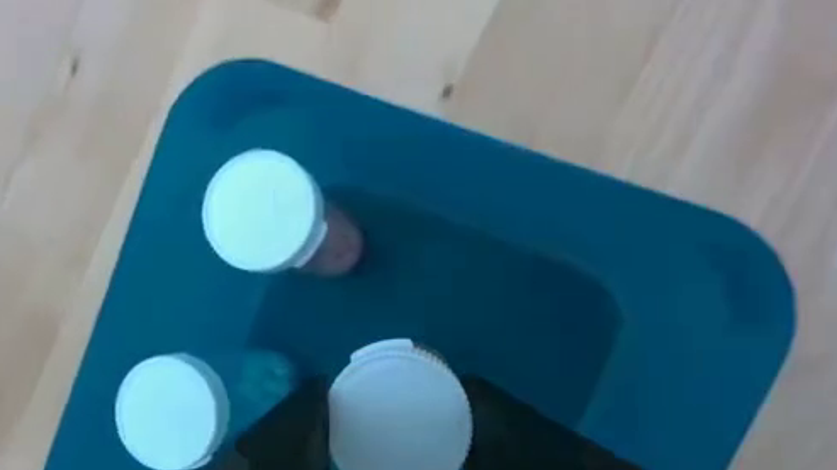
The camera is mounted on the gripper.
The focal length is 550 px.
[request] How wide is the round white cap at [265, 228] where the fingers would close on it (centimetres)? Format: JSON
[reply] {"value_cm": 3}
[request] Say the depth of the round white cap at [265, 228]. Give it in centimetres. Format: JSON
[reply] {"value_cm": 12}
